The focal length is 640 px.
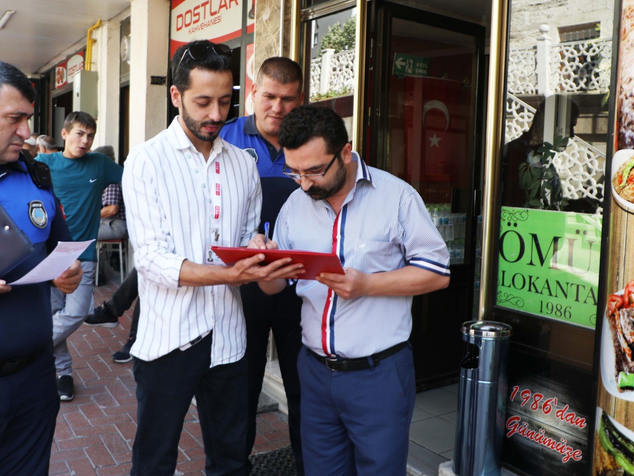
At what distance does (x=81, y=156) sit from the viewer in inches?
191

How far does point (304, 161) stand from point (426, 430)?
2.49m

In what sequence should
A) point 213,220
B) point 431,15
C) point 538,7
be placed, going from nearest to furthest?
point 213,220
point 538,7
point 431,15

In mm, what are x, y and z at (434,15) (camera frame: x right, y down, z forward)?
(824, -1560, 4416)

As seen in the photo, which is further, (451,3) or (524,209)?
(451,3)

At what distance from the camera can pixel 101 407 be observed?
436 cm

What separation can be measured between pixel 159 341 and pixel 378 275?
0.81 m

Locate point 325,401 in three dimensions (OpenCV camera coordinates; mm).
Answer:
(29, 592, 2349)

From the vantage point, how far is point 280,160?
10.3 ft

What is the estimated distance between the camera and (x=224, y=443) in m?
2.50

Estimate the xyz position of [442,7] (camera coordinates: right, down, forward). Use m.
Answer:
(0.89, -1.62, 4.45)

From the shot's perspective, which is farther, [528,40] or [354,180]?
[528,40]

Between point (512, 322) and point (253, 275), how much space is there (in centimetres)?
172

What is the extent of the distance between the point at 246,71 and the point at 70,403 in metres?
3.13

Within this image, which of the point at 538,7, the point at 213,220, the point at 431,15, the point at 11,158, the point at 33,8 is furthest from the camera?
the point at 33,8

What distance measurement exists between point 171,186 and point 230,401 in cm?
86

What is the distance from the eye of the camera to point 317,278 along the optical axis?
6.97 ft

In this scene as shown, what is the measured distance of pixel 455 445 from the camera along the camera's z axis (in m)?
3.19

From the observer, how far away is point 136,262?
2230 mm

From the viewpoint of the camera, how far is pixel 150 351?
7.44 feet

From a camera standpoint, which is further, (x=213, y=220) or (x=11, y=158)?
(x=213, y=220)

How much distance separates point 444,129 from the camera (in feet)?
15.2

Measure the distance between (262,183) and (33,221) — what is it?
121 centimetres
